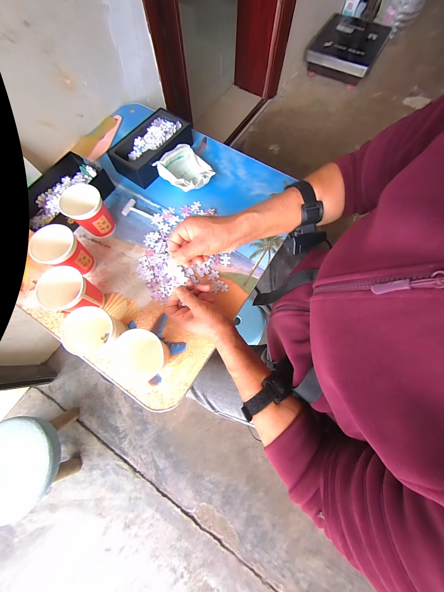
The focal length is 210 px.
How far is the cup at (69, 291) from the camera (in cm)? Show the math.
Opposite edges: (35, 294), (103, 294)
Physical span ~ 12.0 cm
Apparent span = 103 - 35 = 68 px
Depth = focal length * physical span / apparent span = 210 * 12.0 / 68 = 37.1 cm
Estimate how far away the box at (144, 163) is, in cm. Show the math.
Opposite edges: (121, 175), (180, 118)
Physical span ~ 19.7 cm
Apparent span = sqrt((180 - 121)**2 + (175 - 118)**2) = 82 px
Depth = focal length * physical span / apparent span = 210 * 19.7 / 82 = 50.5 cm
